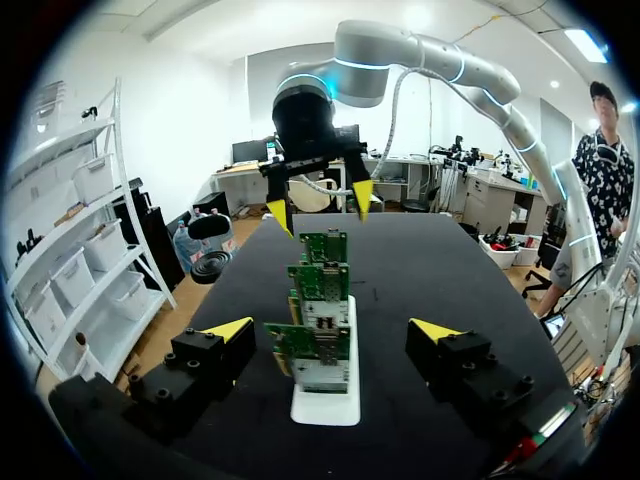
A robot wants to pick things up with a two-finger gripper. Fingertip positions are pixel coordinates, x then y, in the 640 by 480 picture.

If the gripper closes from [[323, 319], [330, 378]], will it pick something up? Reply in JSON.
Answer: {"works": true}

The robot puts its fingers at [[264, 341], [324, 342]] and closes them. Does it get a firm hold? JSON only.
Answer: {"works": false, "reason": "finger_hits_object"}

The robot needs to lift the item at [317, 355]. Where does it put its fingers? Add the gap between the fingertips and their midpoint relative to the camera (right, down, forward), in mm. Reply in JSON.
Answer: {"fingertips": [[261, 346], [358, 341]], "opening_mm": 78, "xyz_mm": [-17, 80, 152]}

